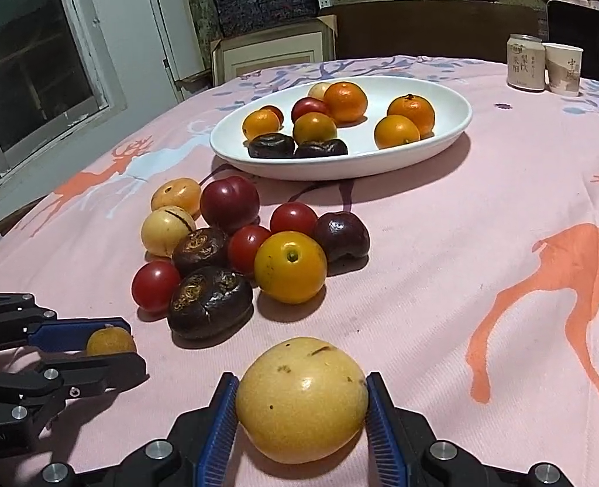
Question: Which has the lower depth value, point (x=536, y=147) or point (x=393, y=377)?
Answer: Point (x=393, y=377)

Question: What's the depth of point (x=28, y=179) in this frame?
Answer: 41.3 inches

Question: distance camera point (x=333, y=20)
Answer: 51.4 inches

Question: Distance of point (x=83, y=98) from the lens?
Answer: 50.1 inches

Question: Point (x=393, y=377) and point (x=333, y=20): distance?
Answer: 60.7 inches

Question: Between point (x=234, y=416) and point (x=539, y=29), which is at greater depth?
Answer: Point (x=539, y=29)

